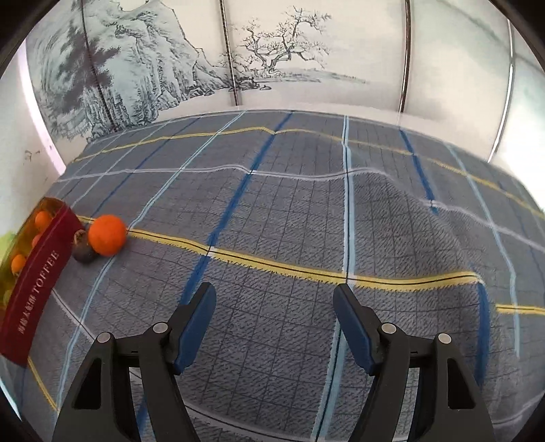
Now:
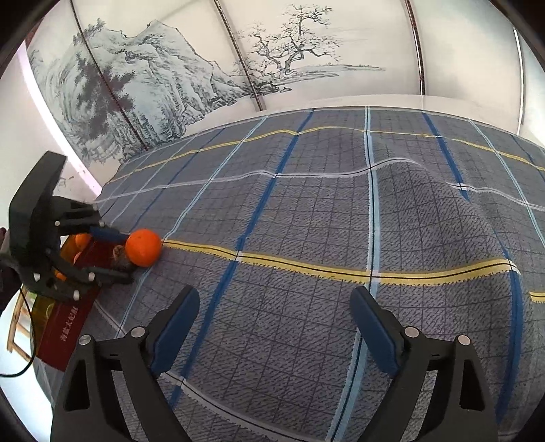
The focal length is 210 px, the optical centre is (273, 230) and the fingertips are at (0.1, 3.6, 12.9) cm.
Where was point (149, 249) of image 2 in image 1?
[114, 237]
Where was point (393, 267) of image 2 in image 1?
[368, 271]
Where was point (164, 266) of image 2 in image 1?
[128, 257]
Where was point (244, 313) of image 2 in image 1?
[217, 311]
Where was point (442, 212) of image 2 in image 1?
[415, 224]
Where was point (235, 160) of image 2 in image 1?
[209, 152]
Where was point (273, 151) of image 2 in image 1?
[249, 147]
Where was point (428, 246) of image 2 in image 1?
[400, 254]
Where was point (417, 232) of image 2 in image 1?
[390, 241]
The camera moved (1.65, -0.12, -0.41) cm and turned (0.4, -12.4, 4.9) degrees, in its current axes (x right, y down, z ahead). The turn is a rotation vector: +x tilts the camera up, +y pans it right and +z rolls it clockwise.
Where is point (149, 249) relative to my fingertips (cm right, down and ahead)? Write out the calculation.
In image 1: (114, 237)
Lens distortion: too large to triangulate
Estimated depth ≈ 18.3 cm
Right of the camera ≈ -12.4 cm
Down from the camera ≈ 1.9 cm
From the fingertips = (right, down, depth) - fingertips = (-12.4, 1.9, 18.3) - (0.1, 3.6, 12.9) = (-12.5, -1.7, 5.4) cm
Is that point where the fingertips would close? no
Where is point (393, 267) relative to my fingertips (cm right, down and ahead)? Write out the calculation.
In image 1: (368, 271)
Lens distortion: too large to triangulate
Estimated depth ≈ 12.1 cm
Right of the camera ≈ 8.0 cm
Down from the camera ≈ 2.4 cm
From the fingertips = (right, down, depth) - fingertips = (8.0, 2.4, 12.1) - (0.1, 3.6, 12.9) = (7.9, -1.2, -0.8) cm
Is that point where the fingertips would close? no
